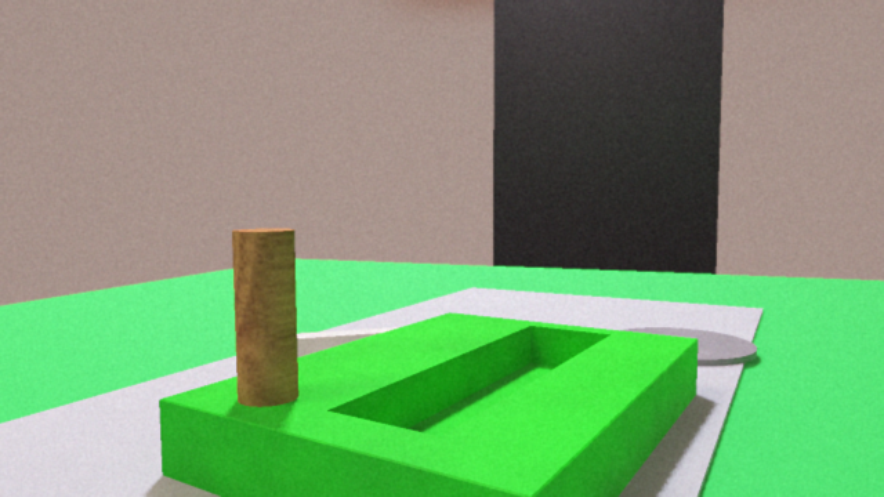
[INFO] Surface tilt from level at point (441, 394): 90 degrees
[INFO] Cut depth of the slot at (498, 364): 0.02 m
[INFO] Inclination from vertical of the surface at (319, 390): 90 degrees
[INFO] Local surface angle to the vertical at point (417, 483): 0 degrees
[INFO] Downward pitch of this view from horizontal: 5 degrees
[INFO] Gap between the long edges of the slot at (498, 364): 0.04 m
